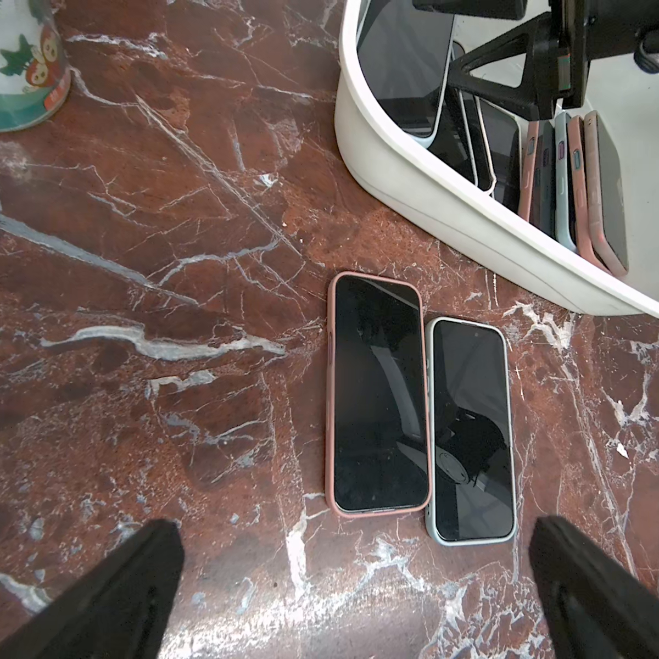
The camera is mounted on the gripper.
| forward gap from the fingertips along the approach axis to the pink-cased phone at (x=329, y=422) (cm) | 12 |
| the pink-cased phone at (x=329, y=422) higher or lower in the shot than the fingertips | higher |
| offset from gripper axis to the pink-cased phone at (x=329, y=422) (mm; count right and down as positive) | [-15, 66] |
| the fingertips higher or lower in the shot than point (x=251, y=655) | higher |
